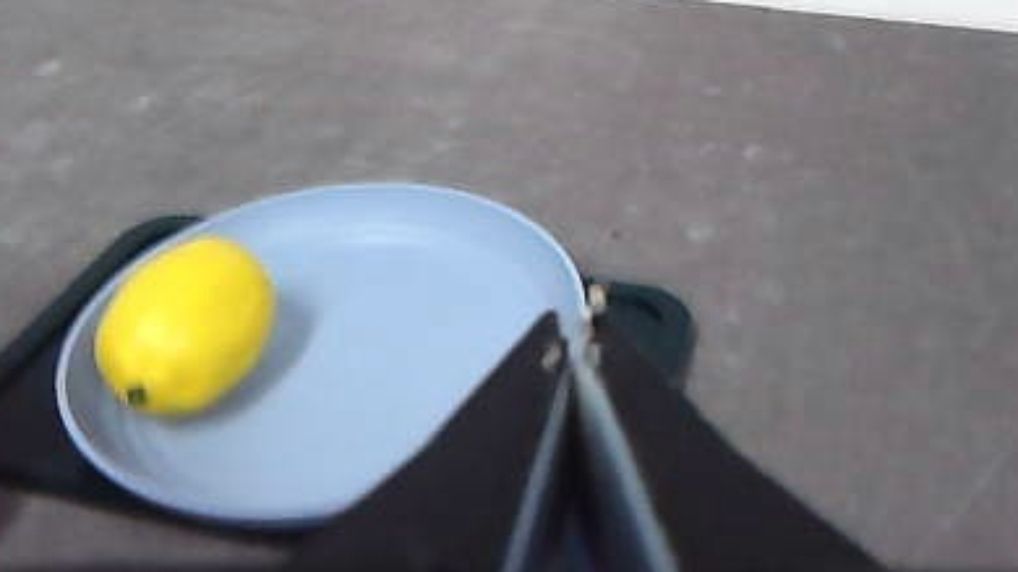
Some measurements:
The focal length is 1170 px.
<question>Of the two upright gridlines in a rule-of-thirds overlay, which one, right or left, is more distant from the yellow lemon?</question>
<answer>Right</answer>
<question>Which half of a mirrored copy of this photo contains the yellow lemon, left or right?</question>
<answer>Right</answer>
